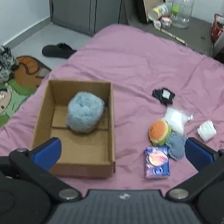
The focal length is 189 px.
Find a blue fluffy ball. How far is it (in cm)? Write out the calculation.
Location: (85, 113)
Opposite edges: (75, 132), (92, 93)
Span in pixels = √((92 − 75)² + (132 − 93)²) = 43 px
Real span ≈ 9.8 cm
Depth = focal length × real span ÷ span in pixels = 189 × 9.8 ÷ 43 = 43.1 cm
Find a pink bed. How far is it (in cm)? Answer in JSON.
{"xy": [138, 67], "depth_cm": 62.1}
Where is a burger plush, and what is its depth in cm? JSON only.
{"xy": [159, 132], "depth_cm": 43.2}
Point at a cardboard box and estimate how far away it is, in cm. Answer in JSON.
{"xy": [85, 151], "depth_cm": 41.2}
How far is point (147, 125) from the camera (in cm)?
47.5
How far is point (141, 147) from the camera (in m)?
0.43
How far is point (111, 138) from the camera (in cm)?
35.0
